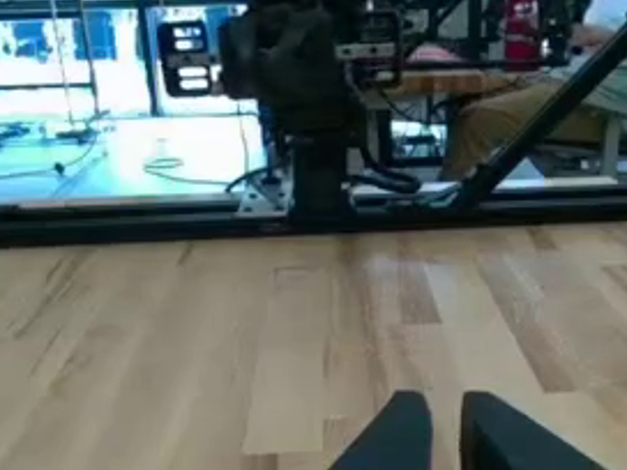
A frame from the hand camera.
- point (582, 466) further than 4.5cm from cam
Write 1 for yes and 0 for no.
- 1
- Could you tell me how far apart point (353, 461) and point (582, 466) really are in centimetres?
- 2.4cm
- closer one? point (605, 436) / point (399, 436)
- Point (399, 436)
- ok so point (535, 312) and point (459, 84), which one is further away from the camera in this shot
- Point (459, 84)
